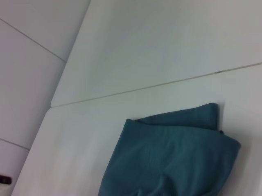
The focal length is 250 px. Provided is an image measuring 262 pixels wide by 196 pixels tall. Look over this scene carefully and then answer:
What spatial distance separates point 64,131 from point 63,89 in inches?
8.85

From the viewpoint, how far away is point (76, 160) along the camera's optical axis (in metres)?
0.677

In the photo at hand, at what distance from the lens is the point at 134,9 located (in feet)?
2.779

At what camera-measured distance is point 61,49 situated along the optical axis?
108.8cm

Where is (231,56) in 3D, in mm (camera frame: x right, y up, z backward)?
(185, 79, -470)

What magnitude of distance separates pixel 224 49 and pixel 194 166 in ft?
0.802

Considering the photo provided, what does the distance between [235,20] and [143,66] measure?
0.244 metres

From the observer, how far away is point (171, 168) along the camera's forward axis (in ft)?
1.446

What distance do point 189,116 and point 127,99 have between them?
21.1 cm

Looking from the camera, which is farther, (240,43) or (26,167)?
(26,167)

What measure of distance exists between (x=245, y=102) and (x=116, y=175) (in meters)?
0.287

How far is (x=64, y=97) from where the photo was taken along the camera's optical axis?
3.020ft

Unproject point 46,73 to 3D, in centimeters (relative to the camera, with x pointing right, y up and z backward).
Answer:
(-36.1, 10.5, -103.2)

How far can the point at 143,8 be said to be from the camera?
2.633ft

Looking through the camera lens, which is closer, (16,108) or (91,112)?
(91,112)

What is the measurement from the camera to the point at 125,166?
1.691ft

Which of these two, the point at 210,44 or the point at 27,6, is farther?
the point at 27,6

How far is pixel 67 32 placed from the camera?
43.85 inches

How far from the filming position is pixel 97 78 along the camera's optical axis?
80.5 centimetres

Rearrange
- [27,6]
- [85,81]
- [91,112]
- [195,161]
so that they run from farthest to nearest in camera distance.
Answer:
[27,6] > [85,81] > [91,112] > [195,161]

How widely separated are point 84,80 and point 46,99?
250 millimetres

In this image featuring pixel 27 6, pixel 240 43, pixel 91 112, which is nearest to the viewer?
pixel 240 43

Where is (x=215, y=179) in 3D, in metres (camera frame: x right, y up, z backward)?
(0.119, -0.116, -0.361)
